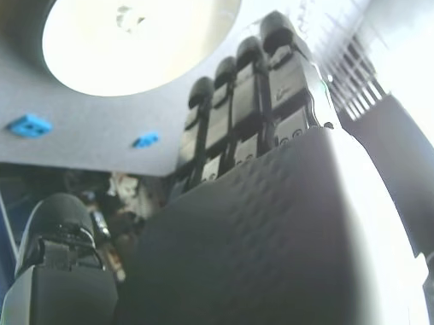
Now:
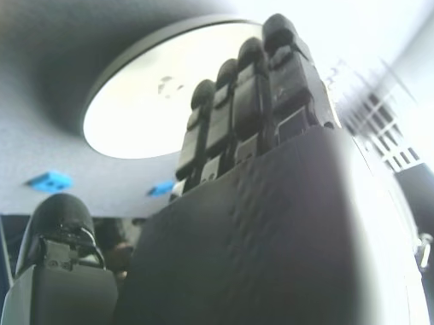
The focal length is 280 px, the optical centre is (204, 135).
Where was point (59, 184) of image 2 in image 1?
[38, 128]
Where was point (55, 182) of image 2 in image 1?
[34, 125]
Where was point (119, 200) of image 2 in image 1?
[104, 150]
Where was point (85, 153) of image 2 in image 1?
[59, 95]
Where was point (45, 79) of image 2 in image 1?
[2, 9]
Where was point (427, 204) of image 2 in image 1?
[400, 142]
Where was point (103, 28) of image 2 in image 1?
out of view
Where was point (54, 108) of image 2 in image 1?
[17, 42]
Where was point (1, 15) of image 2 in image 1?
out of view
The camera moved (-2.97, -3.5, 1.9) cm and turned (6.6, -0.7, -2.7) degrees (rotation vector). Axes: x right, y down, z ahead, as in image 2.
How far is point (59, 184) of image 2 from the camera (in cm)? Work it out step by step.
Same point in image 1: (38, 128)
Lens distortion: small
Corrected for the turn = (38, 128) rotated by (-6.6, 0.7, 2.7) degrees = (42, 153)
Parallax in y = 153 − 184 = -31 px
Pixels from centre = 153 − 135 = 18 px
Depth = (focal length × move down − pixels from centre × move ahead) ÷ parallax = (280 × (-3.5) − 18 × 1.9) ÷ (-31) = (-980 − 34.2) ÷ (-31) = -1014.2 ÷ (-31) = 32.7 cm
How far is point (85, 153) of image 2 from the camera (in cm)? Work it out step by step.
Same point in image 1: (59, 95)
Lens distortion: small
Corrected for the turn = (59, 95) rotated by (-6.6, 0.7, 2.7) degrees = (66, 121)
Parallax in y = 121 − 153 = -32 px
Pixels from centre = 121 − 135 = -14 px
Depth = (focal length × move down − pixels from centre × move ahead) ÷ parallax = (280 × (-3.5) − (-14) × 1.9) ÷ (-32) = (-980 − (-26.6)) ÷ (-32) = -953.4 ÷ (-32) = 29.8 cm
